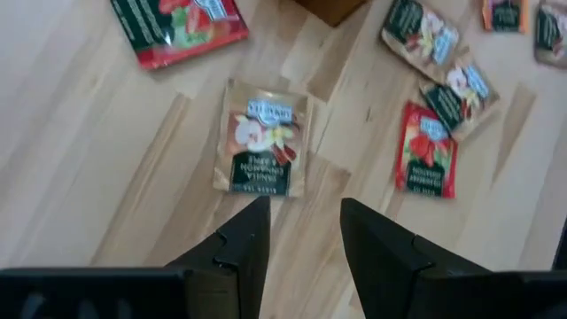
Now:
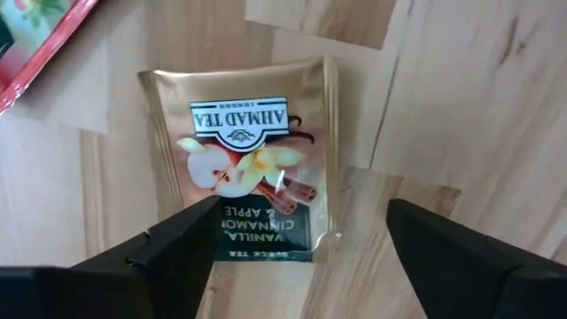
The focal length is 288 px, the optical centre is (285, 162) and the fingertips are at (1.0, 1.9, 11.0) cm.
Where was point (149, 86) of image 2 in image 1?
[232, 86]
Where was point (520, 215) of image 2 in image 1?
[373, 190]
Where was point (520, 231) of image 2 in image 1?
[373, 198]
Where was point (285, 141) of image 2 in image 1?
[288, 126]
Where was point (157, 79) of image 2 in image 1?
[236, 84]
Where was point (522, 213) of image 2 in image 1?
[373, 189]
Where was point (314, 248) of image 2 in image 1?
[290, 189]
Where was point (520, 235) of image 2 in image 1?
[373, 200]
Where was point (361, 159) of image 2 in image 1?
[315, 146]
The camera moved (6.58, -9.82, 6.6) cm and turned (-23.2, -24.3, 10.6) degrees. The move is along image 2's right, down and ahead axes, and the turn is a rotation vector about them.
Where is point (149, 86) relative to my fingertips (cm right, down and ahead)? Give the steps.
Match in image 1: (232, 86)
Lens distortion: small
Without the rotation = (232, 86) rotated by (23.2, 24.3, -10.6) degrees = (330, -62)
Shift in x = 330 - 149 = 181 px
Pixels from centre = 330 - 285 = 45 px
Depth = (focal length × move right - pixels from centre × move ahead) / shift = (288 × 6.58 - 45 × 6.6) / 181 = (1895.04 - 297) / 181 = 1598.04 / 181 = 8.8 cm
Right of the camera = (x - centre x) × depth / focal length = (149 - 285) × 8.8 / 288 = -4.2 cm
Down from the camera = (y - centre y) × depth / focal length = (86 - 162) × 8.8 / 288 = -2.3 cm
From the fingertips = (right, down, depth) - fingertips = (-4.2, -2.3, 8.8) - (1.0, 1.9, 11.0) = (-5.2, -4.2, -2.2) cm
Would the fingertips close on that exact spot? no
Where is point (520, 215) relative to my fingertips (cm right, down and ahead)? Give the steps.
Match in image 1: (373, 190)
Lens distortion: small
Without the rotation = (373, 190) rotated by (23.2, 24.3, -10.6) degrees = (544, 22)
Shift in y = 22 - 215 = -193 px
Pixels from centre = 22 - 162 = -140 px
Depth = (focal length × move down - pixels from centre × move ahead) / shift = (288 × (-9.82) - (-140) × 6.6) / (-193) = (-2828.16 - (-924)) / (-193) = -1904.16 / (-193) = 9.9 cm
Right of the camera = (x - centre x) × depth / focal length = (520 - 285) × 9.9 / 288 = 8.1 cm
Down from the camera = (y - centre y) × depth / focal length = (215 - 162) × 9.9 / 288 = 1.8 cm
From the fingertips = (right, down, depth) - fingertips = (8.1, 1.8, 9.9) - (1.0, 1.9, 11.0) = (7.1, -0.1, -1.1) cm
Would the fingertips close on that exact spot? no
